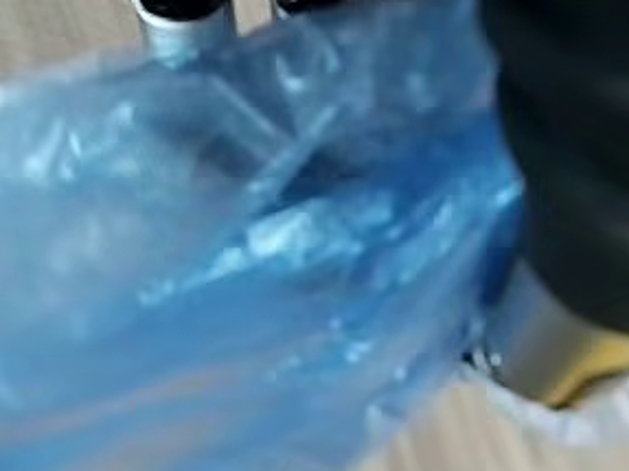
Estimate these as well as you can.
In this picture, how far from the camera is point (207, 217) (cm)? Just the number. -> 12.1
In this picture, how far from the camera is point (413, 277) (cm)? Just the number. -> 11.4
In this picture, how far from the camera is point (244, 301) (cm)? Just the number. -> 11.9
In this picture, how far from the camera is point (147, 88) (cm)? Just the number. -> 12.0
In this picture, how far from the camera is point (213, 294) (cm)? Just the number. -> 12.1
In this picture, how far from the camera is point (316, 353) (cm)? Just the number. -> 11.8
